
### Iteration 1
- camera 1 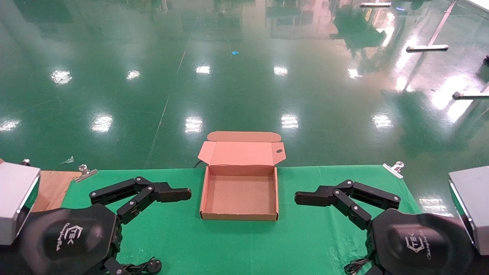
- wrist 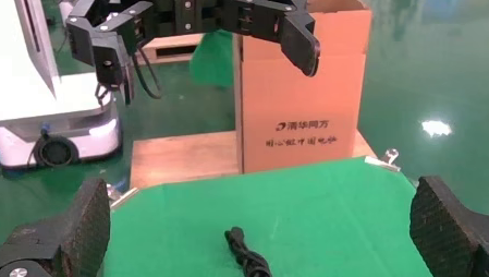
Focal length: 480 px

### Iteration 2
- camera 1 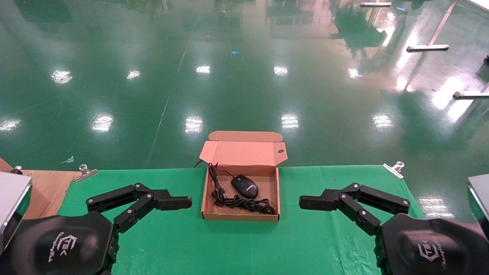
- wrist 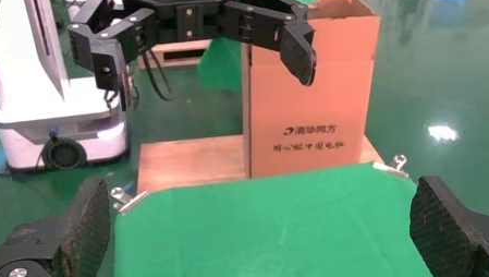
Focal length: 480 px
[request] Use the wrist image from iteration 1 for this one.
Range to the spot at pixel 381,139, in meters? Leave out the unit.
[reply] 2.41
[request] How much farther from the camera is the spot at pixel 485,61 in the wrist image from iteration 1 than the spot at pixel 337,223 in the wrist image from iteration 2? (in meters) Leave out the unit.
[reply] 2.37
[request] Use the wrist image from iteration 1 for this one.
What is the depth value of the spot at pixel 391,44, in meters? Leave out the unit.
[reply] 3.49
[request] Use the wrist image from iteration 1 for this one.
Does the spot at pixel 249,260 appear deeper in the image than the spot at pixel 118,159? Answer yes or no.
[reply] No.
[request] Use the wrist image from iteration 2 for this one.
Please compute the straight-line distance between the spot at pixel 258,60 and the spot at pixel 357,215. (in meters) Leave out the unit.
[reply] 0.75
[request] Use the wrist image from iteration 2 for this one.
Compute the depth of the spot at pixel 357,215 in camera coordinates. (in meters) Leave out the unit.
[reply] 0.85
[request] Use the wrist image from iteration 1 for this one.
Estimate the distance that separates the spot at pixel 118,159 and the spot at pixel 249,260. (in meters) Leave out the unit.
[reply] 1.68
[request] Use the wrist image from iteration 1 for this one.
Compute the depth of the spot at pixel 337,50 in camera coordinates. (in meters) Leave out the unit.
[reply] 1.49
